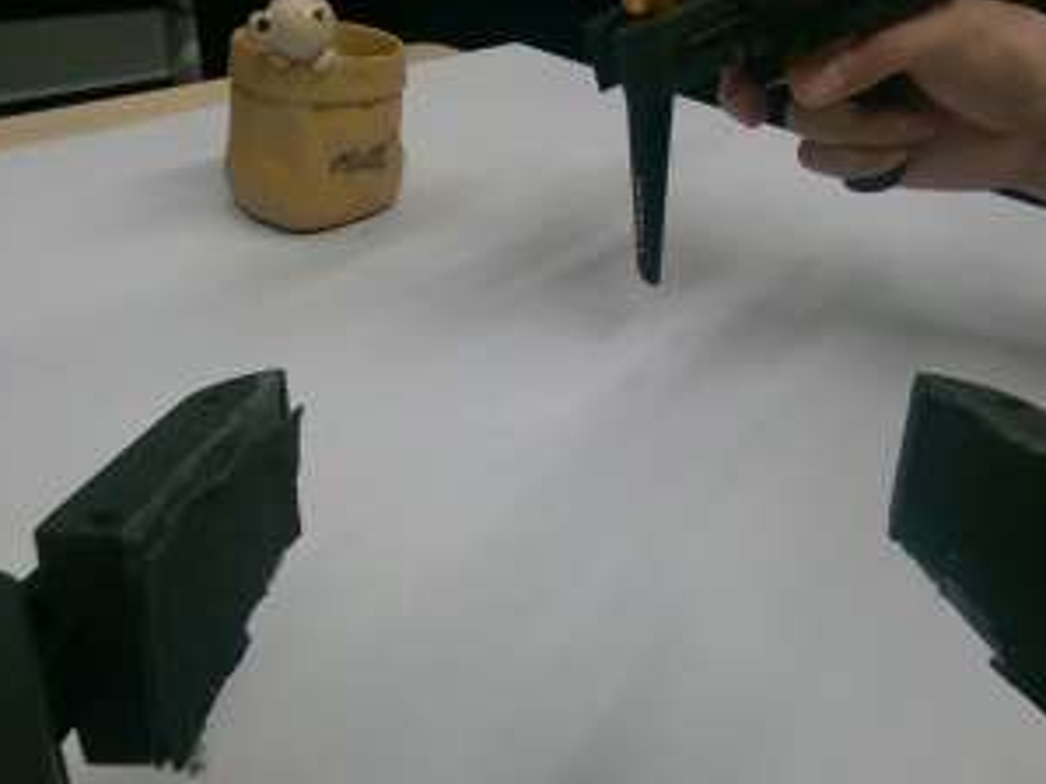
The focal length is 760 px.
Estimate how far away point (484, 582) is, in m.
0.21
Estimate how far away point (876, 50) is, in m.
0.25
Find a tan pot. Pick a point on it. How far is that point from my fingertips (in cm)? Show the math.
Where the fingertips would meet: pixel (593, 414), depth: about 11.4 cm
Tan pot: pixel (313, 134), depth: about 32.7 cm
Ahead = object depth - fingertip depth = 32.7 - 11.4 = 21.3 cm
Right of the fingertips: about -10.3 cm
Down from the fingertips: about -10.7 cm
Distance = sqrt(ahead^2 + right^2 + down^2) = sqrt(21.3^2 + (-10.3)^2 + (-10.7)^2) = 26.0 cm
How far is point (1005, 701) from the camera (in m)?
0.20
